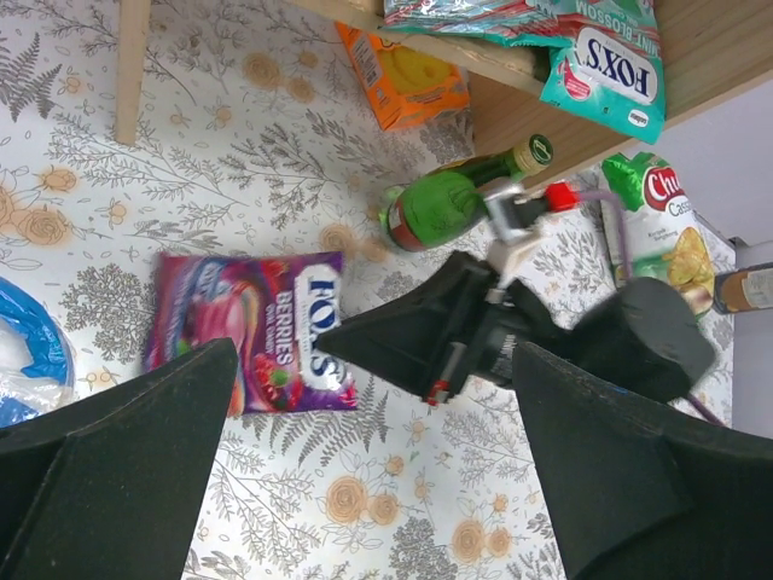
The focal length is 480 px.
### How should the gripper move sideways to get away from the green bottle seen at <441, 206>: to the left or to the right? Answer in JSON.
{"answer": "left"}

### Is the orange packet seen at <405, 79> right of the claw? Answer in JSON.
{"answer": true}

